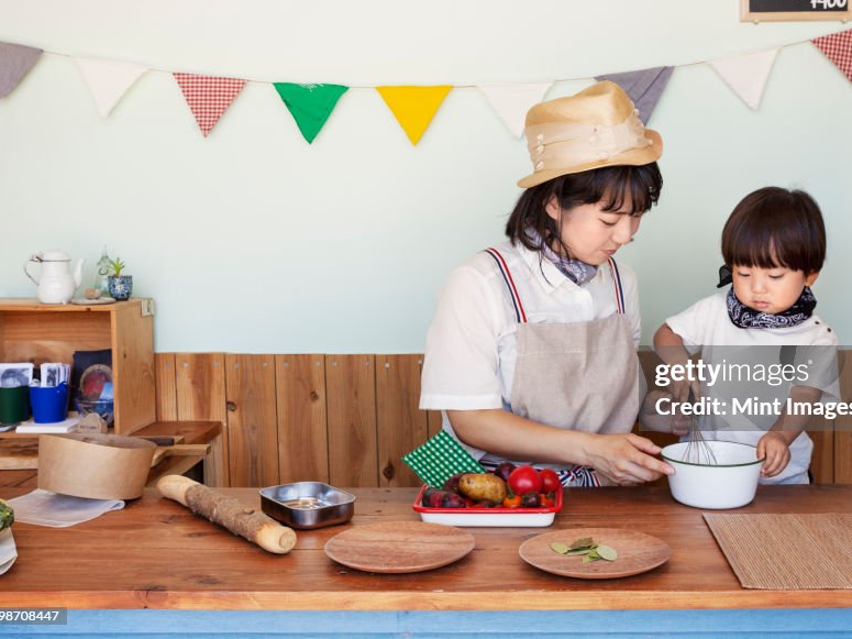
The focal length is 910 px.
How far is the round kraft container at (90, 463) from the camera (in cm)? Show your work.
Opposite edges: (37, 463), (151, 469)
True span ≈ 23.0 cm
Span in pixels = √((151 - 37)² + (469 - 463)²) = 114 px
Depth = focal length · true span / span in pixels = 910 · 23.0 / 114 = 183.6 cm
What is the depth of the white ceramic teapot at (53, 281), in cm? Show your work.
Opposite edges: (23, 268), (83, 268)
True span ≈ 18.8 cm
Span in pixels = 83 - 23 = 60 px
Depth = focal length · true span / span in pixels = 910 · 18.8 / 60 = 285.1 cm
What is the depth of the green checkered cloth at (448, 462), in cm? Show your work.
Opposite edges: (439, 431), (480, 473)
True span ≈ 12.5 cm
Span in pixels = √((480 - 439)² + (473 - 431)²) = 59 px
Depth = focal length · true span / span in pixels = 910 · 12.5 / 59 = 192.8 cm
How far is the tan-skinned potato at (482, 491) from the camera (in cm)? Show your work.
Opposite edges: (458, 487), (506, 490)
True span ≈ 9.3 cm
Span in pixels = √((506 - 458)² + (490 - 487)²) = 48 px
Depth = focal length · true span / span in pixels = 910 · 9.3 / 48 = 176.3 cm
